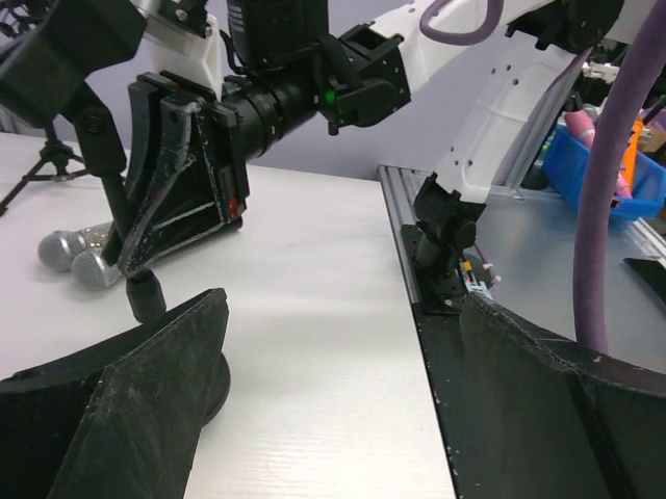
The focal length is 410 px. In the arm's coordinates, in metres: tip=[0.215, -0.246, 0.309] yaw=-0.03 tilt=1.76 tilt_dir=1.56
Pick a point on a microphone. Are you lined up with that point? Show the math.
Microphone: at (96, 276)
Spot straight below the gripper: below the picture
Error right in the picture ≈ -0.261 m
Error up in the picture ≈ 0.240 m
Picture right, in the arm's axes = (cos(yaw), sin(yaw)) = (cos(-0.03), sin(-0.03)) = (1.000, -0.030)
Picture up, in the arm's axes = (-sin(yaw), cos(yaw)) = (0.030, 1.000)
Move = error right × picture right + error up × picture up = -0.261 × (1.000, -0.030) + 0.240 × (0.030, 1.000) = (-0.254, 0.248) m
Goal = tip + move = (0.215, -0.246) + (-0.254, 0.248) = (-0.039, 0.002) m
Distance to move = √((-0.254)² + 0.248²) = 0.355 m
Lined up (within 0.02 m)? 0.355 ≥ 0.02, so no
